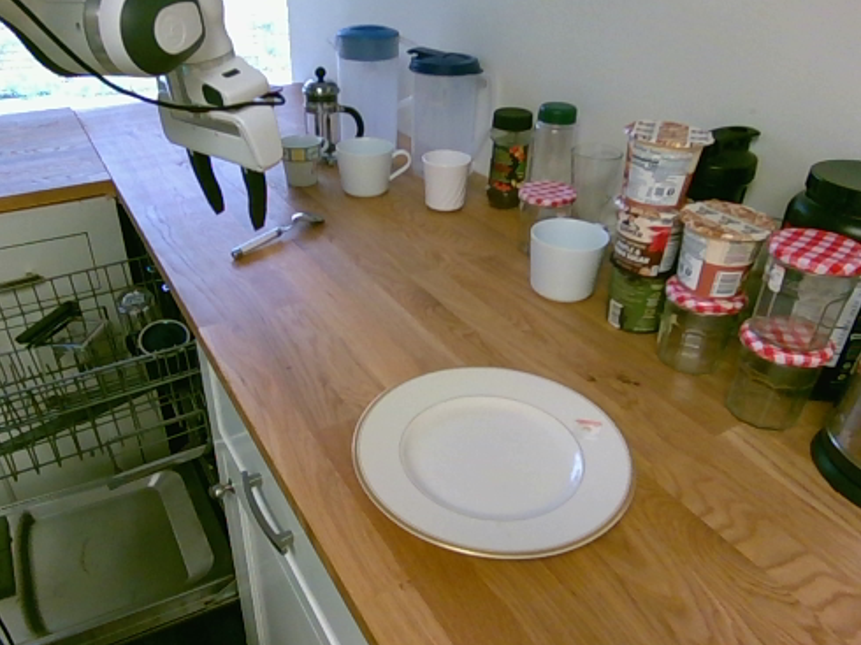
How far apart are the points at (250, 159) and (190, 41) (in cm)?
15.1
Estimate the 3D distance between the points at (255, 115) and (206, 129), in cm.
9.8
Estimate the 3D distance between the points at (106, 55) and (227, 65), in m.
0.146
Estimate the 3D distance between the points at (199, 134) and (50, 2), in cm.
22.1
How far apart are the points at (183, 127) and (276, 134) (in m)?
0.155
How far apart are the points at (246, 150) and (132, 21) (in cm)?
19.4
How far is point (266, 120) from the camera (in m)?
0.809
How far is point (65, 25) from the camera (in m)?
0.704
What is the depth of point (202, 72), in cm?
79.1
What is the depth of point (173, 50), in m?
0.709
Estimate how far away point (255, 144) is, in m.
0.808
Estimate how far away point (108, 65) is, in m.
0.717
